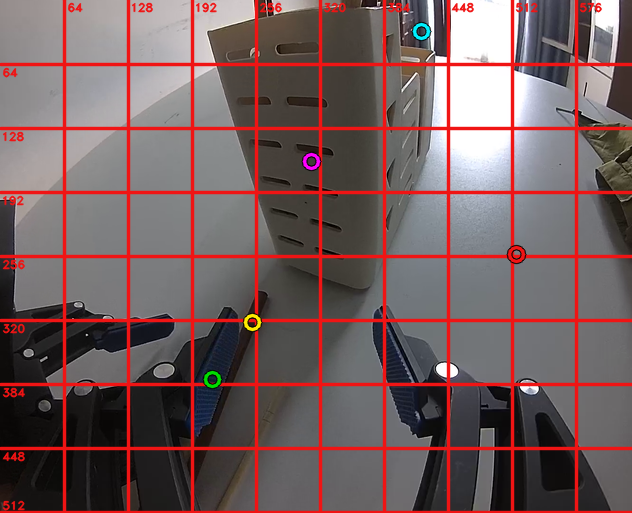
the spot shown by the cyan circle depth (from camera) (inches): 80
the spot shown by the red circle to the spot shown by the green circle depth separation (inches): 4
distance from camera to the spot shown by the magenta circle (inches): 5
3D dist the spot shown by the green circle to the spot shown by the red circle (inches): 9
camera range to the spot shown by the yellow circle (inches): 7
